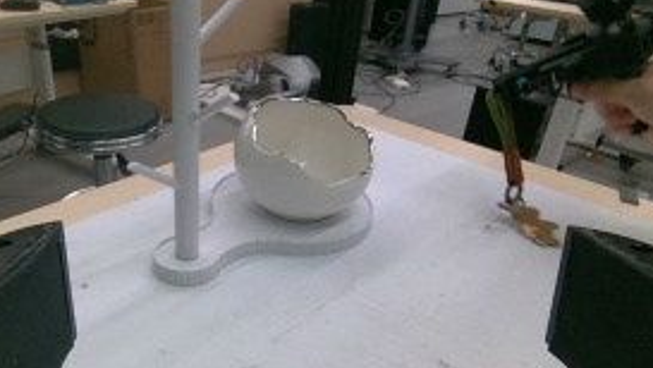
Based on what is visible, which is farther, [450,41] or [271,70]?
[450,41]

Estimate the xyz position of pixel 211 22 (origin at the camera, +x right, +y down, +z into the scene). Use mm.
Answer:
(-83, -116, 372)

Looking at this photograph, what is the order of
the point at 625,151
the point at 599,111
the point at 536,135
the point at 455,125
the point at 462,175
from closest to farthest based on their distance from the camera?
the point at 599,111 < the point at 462,175 < the point at 536,135 < the point at 625,151 < the point at 455,125

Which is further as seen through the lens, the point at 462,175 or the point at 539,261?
the point at 462,175

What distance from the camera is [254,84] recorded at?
2.882 metres

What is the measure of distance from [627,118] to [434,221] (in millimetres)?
212

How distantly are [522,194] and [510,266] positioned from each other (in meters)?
0.163

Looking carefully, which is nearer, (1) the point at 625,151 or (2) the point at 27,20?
(2) the point at 27,20

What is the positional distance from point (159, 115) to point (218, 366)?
1.082 m

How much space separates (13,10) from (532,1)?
199.1 cm

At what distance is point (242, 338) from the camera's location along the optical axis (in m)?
0.376

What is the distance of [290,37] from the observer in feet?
11.697

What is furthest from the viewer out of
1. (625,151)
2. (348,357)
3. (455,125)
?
(455,125)

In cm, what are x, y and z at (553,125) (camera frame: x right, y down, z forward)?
(88.5, -22.7, 219.9)

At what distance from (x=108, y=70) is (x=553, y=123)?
6.335 ft

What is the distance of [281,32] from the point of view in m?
3.675

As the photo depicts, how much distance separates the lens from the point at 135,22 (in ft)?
7.160

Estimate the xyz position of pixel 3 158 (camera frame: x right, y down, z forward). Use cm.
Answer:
(-131.4, -10.7, 196.9)

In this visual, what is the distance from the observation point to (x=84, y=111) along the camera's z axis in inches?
50.32

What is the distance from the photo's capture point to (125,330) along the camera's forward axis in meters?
0.364

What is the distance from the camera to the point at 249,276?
445 millimetres

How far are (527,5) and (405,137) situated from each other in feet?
5.689

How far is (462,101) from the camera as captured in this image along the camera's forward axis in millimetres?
3422
